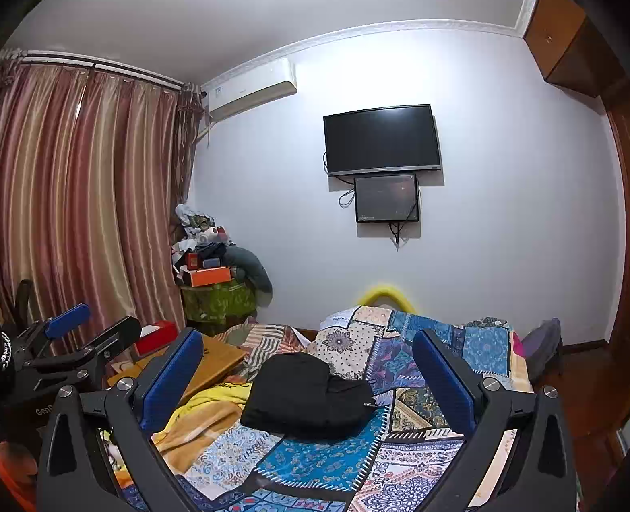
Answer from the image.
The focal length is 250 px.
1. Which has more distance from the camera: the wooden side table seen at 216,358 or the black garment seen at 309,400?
the wooden side table
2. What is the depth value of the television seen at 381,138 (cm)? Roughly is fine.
138 centimetres
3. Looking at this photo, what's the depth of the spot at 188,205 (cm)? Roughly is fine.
197 centimetres
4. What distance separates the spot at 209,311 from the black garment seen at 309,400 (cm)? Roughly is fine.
132 centimetres
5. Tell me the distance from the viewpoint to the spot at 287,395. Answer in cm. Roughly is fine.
50 centimetres
